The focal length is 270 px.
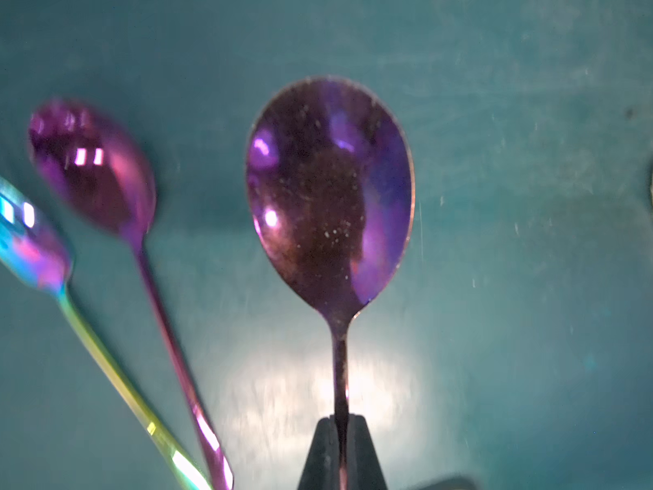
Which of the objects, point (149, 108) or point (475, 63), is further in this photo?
point (475, 63)

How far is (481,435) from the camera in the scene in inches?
8.48

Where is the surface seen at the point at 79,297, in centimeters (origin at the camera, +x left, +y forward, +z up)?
(12.5, 14.8, -2.5)

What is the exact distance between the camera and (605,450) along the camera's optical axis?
0.822 ft

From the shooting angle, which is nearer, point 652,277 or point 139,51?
point 139,51

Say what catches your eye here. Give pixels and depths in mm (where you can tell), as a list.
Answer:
- small purple spoon [94, 170]: 129 mm
- iridescent fork [14, 229]

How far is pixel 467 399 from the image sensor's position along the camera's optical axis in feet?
0.68

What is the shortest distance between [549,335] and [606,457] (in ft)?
0.56

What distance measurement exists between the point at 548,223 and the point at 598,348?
132mm

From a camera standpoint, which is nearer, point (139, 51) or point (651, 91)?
point (139, 51)

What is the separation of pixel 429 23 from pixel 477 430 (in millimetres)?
278

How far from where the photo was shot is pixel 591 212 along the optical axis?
0.654ft

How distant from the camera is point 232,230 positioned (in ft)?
0.51

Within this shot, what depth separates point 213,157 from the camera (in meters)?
0.15

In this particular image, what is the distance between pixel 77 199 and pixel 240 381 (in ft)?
0.39

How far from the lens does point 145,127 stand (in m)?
0.14

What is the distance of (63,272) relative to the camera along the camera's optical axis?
144 millimetres

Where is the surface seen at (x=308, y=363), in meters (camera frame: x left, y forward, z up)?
(0.011, 0.177, -0.071)
